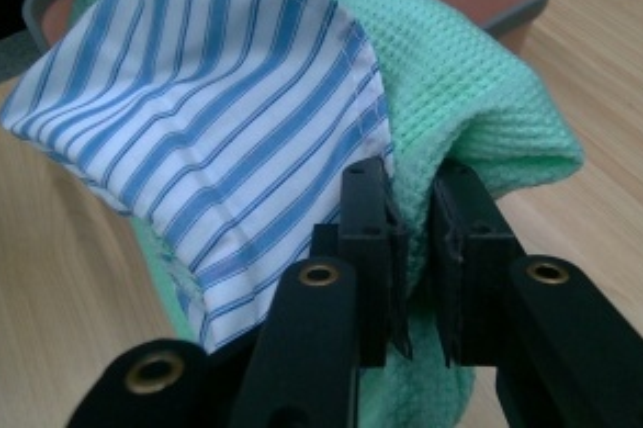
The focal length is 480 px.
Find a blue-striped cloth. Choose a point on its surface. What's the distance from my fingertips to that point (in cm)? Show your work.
Where the fingertips would meet: pixel (403, 192), depth ≈ 11.2 cm
Blue-striped cloth: pixel (202, 104), depth ≈ 11.1 cm
Ahead = object depth − fingertip depth = 11.1 − 11.2 = -0.1 cm
Right of the fingertips ≈ -4.7 cm
Down from the fingertips ≈ -2.1 cm
Straight-line distance = √(ahead² + right² + down²) = √((-0.1)² + (-4.7)² + (-2.1)²) = 5.1 cm
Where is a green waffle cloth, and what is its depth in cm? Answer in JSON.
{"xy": [475, 115], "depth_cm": 8.6}
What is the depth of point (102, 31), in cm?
10.8
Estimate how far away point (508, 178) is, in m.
0.098
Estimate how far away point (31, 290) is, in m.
0.269
